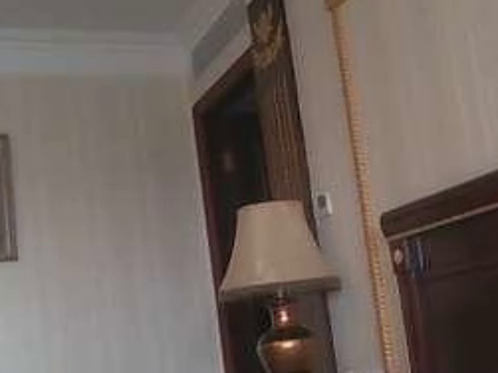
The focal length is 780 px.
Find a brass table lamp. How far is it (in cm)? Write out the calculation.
Location: (276, 260)
Edge pixels: (242, 210), (315, 364)
Apparent size = sqrt((315 - 242)^2 + (364 - 210)^2) = 170 px
True size ≈ 60.2 cm
Distance from the camera = focal length * true size / apparent size = 780 * 60.2 / 170 = 276.2 cm
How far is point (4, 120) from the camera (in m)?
3.778
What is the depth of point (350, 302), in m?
2.765
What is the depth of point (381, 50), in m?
2.475
